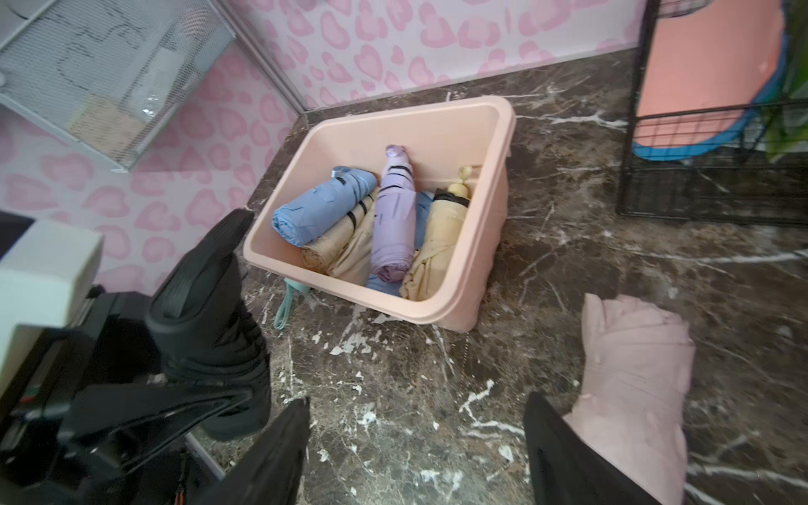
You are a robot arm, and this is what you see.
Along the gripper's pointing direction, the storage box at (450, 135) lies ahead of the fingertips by 28.6 centimetres.
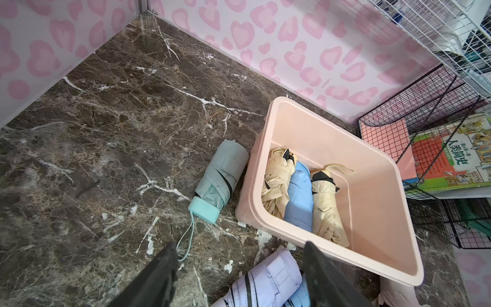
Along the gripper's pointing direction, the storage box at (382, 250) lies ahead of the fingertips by 13.4 centimetres.
